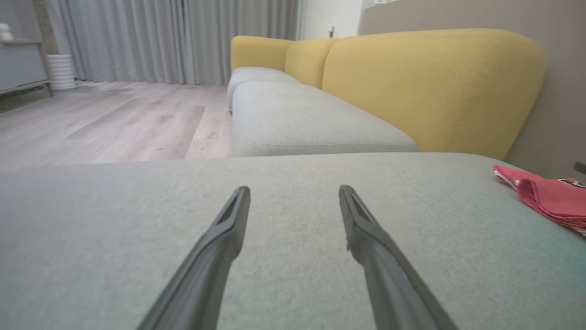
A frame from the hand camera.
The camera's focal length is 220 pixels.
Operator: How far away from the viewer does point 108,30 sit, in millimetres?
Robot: About 2744 mm
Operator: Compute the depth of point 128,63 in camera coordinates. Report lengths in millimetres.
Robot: About 2977 mm
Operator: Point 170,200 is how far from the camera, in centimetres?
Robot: About 25.2 cm
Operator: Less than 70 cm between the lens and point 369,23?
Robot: No
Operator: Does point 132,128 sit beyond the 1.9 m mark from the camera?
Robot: No
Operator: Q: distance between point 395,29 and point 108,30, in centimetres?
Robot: About 346.1 cm
